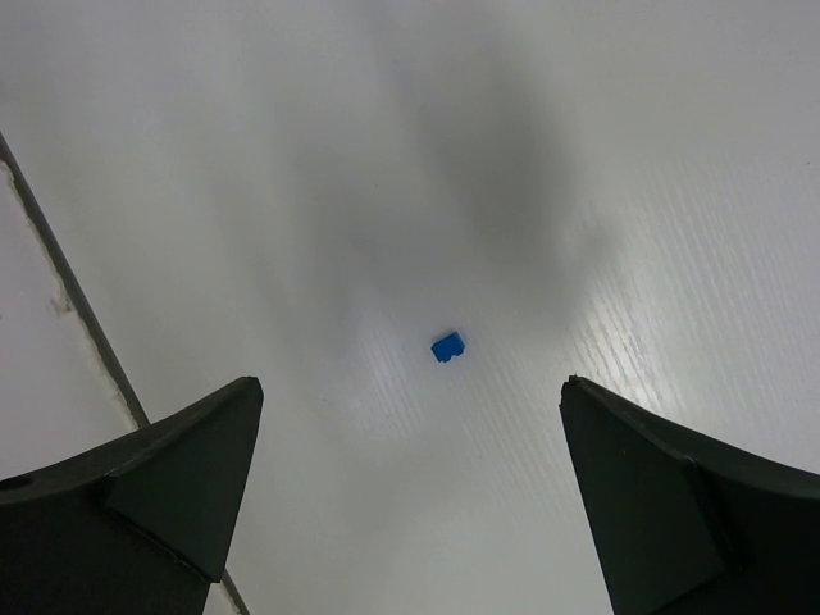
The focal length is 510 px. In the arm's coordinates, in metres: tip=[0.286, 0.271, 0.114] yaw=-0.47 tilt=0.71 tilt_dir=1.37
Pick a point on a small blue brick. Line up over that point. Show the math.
Small blue brick: pixel (451, 346)
Spot straight below the gripper: (465, 312)
Offset right in the picture ≈ -0.007 m
Offset up in the picture ≈ -0.018 m
Picture right, in the arm's axes = (cos(yaw), sin(yaw)) = (cos(-0.47), sin(-0.47)) = (0.892, -0.453)
Picture up, in the arm's axes = (-sin(yaw), cos(yaw)) = (0.453, 0.892)
Move = offset right × picture right + offset up × picture up = -0.007 × (0.892, -0.453) + (-0.018) × (0.453, 0.892) = (-0.014, -0.013) m
New position = tip + move = (0.286, 0.271) + (-0.014, -0.013) = (0.272, 0.258) m
Length of the move = √((-0.014)² + (-0.013)²) = 0.019 m
Lined up already (within 0.02 m)? 0.019 < 0.02, so yes
